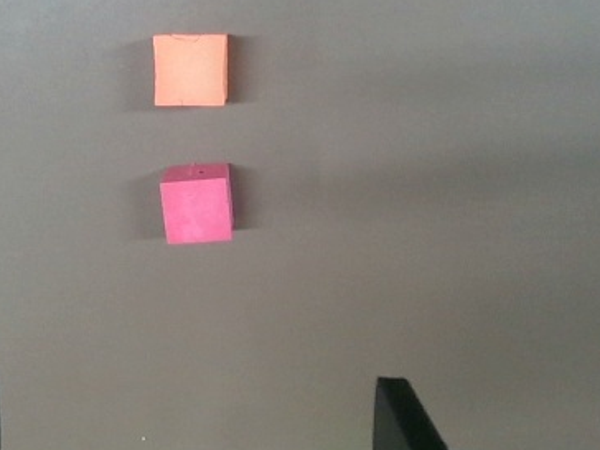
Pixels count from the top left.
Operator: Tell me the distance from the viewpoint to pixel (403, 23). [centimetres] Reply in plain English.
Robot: Seen from the camera, pixel (403, 23) lies at a depth of 59.2 cm.
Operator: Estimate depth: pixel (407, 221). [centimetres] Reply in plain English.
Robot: The estimated depth of pixel (407, 221) from the camera is 65.1 cm.
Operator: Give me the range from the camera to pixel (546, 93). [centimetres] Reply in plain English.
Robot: The depth of pixel (546, 93) is 62.4 cm.
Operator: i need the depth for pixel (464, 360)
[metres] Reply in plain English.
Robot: Along the camera's viewing axis, pixel (464, 360) is 0.705 m out.
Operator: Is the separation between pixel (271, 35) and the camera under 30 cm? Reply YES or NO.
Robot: NO
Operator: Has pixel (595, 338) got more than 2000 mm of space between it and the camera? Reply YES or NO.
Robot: NO
